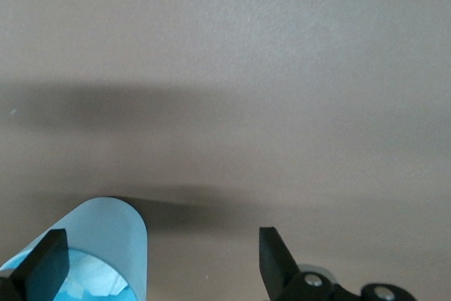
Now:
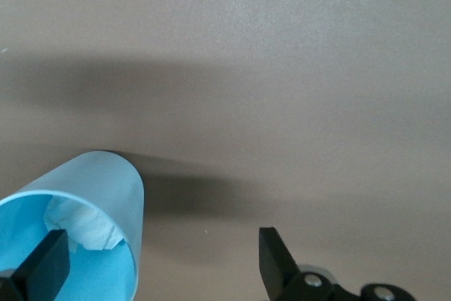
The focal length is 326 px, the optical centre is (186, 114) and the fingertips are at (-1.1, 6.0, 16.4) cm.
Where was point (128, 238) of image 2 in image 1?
[133, 283]
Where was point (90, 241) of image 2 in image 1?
[96, 287]
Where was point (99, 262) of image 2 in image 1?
out of view
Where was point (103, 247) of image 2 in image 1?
[109, 293]
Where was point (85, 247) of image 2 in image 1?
[92, 293]
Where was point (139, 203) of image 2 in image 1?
[143, 244]
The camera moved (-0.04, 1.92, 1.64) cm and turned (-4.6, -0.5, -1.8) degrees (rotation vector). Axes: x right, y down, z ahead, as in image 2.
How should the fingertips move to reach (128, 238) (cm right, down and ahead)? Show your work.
Same point in image 1: (133, 283)
Lens distortion: too large to triangulate
Depth by eye: about 14.1 cm
Right of the camera = (x - centre x) * depth / focal length = (128 - 186) * 14.1 / 326 = -2.5 cm
Down from the camera = (y - centre y) * depth / focal length = (238 - 114) * 14.1 / 326 = 5.4 cm
Offset = (right, down, depth) - fingertips = (-2.5, 5.4, 14.1) - (-1.1, 6.0, 16.4) = (-1.4, -0.6, -2.3) cm
Is that point where the fingertips would close? yes
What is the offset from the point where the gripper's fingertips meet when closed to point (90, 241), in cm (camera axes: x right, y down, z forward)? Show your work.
Same point in image 1: (96, 287)
Lens distortion: too large to triangulate
Depth by eye: about 20.3 cm
Right of the camera: about -6.1 cm
Down from the camera: about 8.0 cm
Offset = (right, down, depth) - fingertips = (-6.1, 8.0, 20.3) - (-1.1, 6.0, 16.4) = (-5.0, 2.0, 3.9) cm
Is that point where the fingertips would close? no
